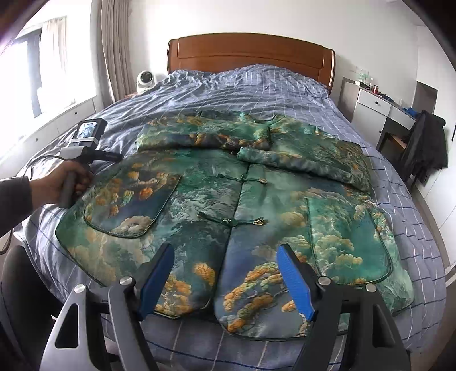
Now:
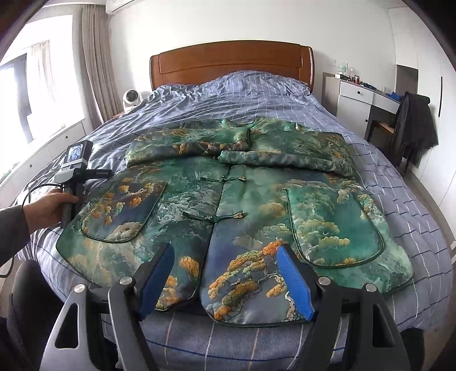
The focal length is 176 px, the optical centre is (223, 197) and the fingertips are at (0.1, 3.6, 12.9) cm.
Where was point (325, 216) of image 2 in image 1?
[342, 232]
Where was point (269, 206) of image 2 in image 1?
[290, 215]
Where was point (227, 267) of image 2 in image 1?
[244, 278]
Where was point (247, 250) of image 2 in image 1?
[266, 261]
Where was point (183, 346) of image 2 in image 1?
[192, 352]
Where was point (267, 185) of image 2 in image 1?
[288, 192]
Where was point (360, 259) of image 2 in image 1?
[370, 279]
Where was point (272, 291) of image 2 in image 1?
[287, 306]
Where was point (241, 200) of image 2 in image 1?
[261, 205]
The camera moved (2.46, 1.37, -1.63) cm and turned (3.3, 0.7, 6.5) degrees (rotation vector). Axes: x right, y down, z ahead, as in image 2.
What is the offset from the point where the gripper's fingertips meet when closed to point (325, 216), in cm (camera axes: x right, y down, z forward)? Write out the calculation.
In image 1: (342, 232)
Lens distortion: too large to triangulate
Depth by eye ≈ 20.8 cm
Right of the camera ≈ 13.7 cm
Down from the camera ≈ 2.6 cm
From the fingertips = (right, down, depth) - fingertips = (13.7, 2.6, 20.8) - (0.1, 3.6, 12.9) = (13.6, -1.0, 7.9) cm
Would closing now pinch that exact spot? no
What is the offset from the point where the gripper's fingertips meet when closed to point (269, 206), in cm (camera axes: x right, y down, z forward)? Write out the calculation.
In image 1: (290, 215)
Lens distortion: too large to triangulate
Depth by eye ≈ 22.8 cm
Right of the camera ≈ 6.2 cm
Down from the camera ≈ 1.2 cm
From the fingertips = (right, down, depth) - fingertips = (6.2, 1.2, 22.8) - (0.1, 3.6, 12.9) = (6.1, -2.4, 9.9) cm
Would closing now pinch that exact spot? no
